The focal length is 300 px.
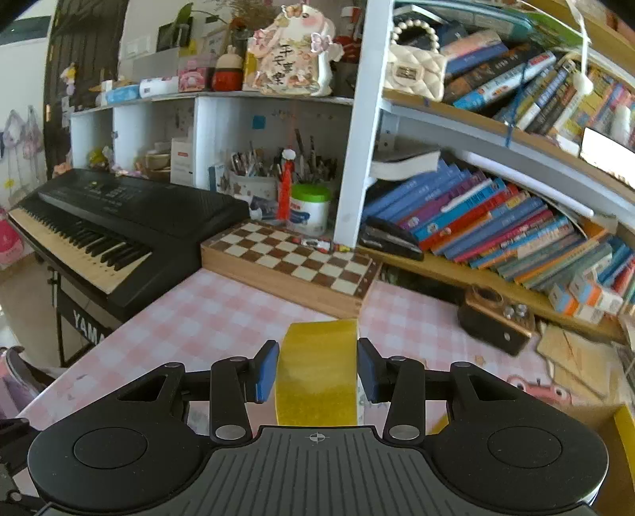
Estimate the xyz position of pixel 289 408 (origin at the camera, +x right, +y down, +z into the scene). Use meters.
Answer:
(-0.013, 0.058, 0.120)

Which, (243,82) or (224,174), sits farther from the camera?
(224,174)

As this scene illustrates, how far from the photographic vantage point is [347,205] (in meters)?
0.499

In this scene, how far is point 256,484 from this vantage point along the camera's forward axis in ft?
0.137

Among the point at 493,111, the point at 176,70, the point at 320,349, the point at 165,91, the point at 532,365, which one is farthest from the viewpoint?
the point at 176,70

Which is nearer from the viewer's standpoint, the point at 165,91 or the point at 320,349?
the point at 320,349

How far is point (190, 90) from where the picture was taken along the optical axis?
1.880 feet

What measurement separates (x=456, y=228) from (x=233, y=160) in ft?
1.793

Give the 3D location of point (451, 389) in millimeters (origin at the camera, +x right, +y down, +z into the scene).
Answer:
(40, 34, 78)

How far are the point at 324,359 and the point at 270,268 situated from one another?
1.053ft

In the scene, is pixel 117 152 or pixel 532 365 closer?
pixel 532 365

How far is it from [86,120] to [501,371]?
1533 millimetres

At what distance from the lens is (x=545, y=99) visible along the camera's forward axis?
0.349 metres

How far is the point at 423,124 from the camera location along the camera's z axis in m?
0.588

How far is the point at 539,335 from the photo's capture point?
0.444 meters

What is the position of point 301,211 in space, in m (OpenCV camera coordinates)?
(-0.038, -0.129, 0.604)

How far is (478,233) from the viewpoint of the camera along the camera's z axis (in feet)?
1.679

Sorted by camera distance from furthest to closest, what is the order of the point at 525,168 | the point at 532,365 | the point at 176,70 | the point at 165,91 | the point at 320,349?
1. the point at 176,70
2. the point at 165,91
3. the point at 525,168
4. the point at 532,365
5. the point at 320,349

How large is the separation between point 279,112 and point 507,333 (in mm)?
777

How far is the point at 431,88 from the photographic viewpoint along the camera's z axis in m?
0.376

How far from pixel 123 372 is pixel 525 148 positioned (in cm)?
74.0

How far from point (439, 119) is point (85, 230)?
31.07 inches

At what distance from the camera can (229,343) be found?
1.173ft
